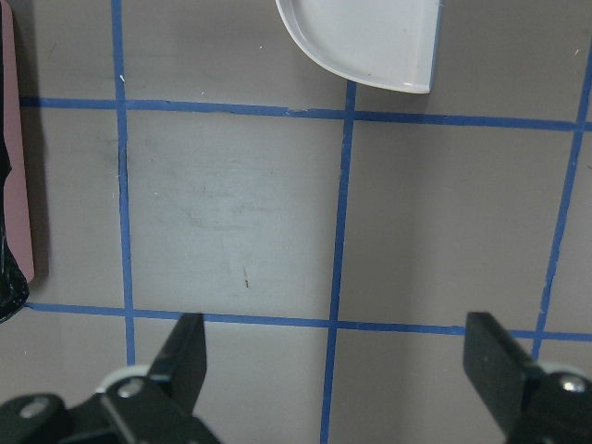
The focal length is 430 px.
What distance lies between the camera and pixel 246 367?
517 mm

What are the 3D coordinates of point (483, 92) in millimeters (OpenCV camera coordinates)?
(184, -130, 442)

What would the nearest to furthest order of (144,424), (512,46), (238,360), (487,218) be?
1. (144,424)
2. (512,46)
3. (487,218)
4. (238,360)

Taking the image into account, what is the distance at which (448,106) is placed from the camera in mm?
446

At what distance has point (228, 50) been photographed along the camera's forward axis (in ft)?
1.44

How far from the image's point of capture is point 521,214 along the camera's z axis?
46.9cm

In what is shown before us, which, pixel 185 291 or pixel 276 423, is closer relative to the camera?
pixel 185 291

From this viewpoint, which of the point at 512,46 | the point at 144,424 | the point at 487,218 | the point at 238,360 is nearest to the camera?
the point at 144,424

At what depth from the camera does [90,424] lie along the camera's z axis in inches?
3.69

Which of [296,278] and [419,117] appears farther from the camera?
[296,278]

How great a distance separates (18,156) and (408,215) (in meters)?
0.42

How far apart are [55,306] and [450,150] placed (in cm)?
48.1

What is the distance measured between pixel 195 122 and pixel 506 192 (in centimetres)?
33.9

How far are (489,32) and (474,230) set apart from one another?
203 mm

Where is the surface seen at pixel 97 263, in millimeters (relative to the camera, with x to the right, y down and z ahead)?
(-234, 49, 492)

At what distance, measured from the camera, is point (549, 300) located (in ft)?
1.61

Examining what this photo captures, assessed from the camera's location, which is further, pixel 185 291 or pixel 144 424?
pixel 185 291

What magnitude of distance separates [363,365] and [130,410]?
1.501 ft

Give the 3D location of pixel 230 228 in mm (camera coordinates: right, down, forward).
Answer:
(-81, 10, 480)

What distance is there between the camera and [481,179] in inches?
18.17

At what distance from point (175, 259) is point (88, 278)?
4.13 inches

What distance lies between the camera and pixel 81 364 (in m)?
0.52

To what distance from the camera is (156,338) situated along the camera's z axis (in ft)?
1.68
